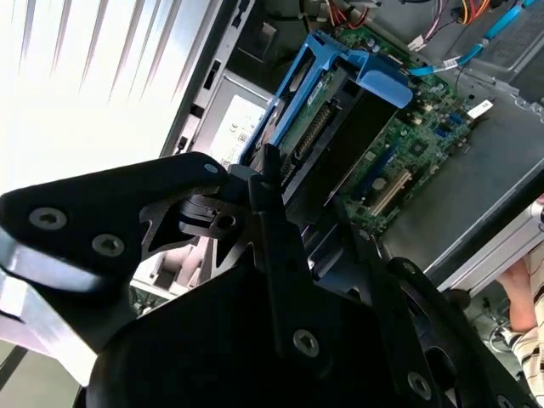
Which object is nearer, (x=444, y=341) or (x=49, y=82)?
(x=444, y=341)

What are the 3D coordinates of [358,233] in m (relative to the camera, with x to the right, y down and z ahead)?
(0.033, 0.012, 0.126)

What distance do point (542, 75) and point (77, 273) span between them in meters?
0.389

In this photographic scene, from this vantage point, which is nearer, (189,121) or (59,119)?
(189,121)

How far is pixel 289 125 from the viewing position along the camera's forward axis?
167 mm

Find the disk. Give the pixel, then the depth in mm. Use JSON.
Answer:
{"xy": [335, 119], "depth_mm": 123}

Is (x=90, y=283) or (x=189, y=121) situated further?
(x=189, y=121)

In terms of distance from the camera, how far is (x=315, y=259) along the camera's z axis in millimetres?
132

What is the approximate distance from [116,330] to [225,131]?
280 millimetres

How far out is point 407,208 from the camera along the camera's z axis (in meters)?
0.526

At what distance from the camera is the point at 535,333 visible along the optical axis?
0.743 meters

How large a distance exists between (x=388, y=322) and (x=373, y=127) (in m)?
0.070

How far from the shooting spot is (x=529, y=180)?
0.336m

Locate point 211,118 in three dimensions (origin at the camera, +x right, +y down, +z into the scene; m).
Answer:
(-0.057, -0.080, 0.322)

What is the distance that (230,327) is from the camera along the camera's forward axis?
0.069m

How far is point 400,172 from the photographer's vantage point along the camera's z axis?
0.499 m

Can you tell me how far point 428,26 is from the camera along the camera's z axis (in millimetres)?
408

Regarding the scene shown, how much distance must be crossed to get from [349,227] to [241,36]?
223 mm
